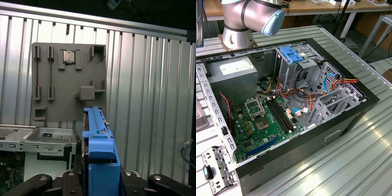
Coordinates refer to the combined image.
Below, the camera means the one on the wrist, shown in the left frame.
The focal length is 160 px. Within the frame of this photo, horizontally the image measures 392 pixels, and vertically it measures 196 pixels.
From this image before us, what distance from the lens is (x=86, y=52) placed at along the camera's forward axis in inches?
18.14

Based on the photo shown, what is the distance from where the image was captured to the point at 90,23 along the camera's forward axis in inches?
18.68

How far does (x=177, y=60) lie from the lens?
52.8cm

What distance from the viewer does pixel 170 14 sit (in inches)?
58.02

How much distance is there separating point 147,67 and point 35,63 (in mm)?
330

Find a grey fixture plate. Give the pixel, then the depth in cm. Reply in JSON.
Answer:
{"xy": [68, 81], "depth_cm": 44.8}

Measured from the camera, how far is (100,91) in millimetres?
428

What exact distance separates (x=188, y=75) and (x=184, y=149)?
0.233 meters

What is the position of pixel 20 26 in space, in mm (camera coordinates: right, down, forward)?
(-216, -199, 435)

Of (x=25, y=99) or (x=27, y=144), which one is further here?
(x=25, y=99)

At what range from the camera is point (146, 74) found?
1.661 ft

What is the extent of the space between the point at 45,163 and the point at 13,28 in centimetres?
37.1

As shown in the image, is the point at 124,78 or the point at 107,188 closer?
the point at 107,188

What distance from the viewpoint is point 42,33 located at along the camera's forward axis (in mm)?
447

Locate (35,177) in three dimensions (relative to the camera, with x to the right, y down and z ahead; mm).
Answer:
(-40, 51, 100)

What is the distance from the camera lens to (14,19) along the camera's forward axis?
43.2 centimetres

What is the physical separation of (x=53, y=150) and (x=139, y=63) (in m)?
0.361

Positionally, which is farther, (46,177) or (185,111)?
(185,111)
